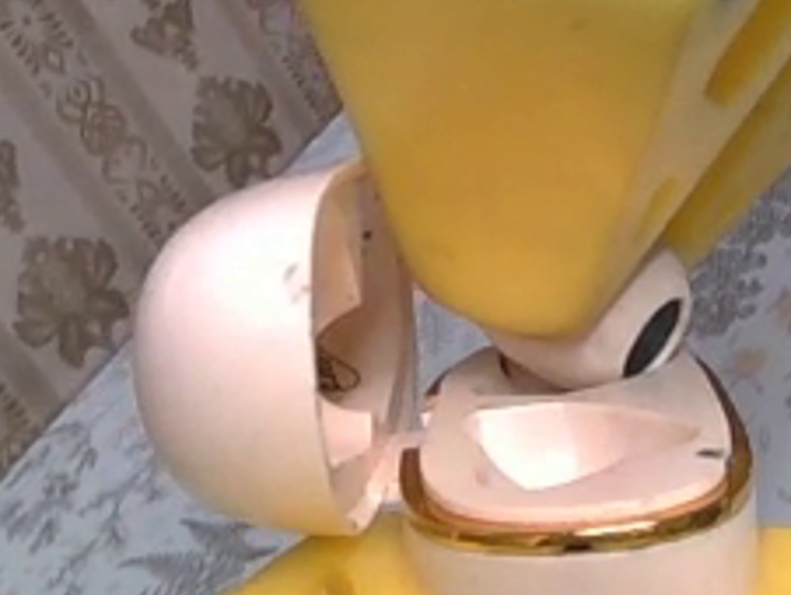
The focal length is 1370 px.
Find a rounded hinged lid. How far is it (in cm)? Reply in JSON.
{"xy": [278, 299], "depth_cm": 7.7}
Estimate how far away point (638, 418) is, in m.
0.085
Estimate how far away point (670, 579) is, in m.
0.074
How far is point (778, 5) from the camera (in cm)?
9.0
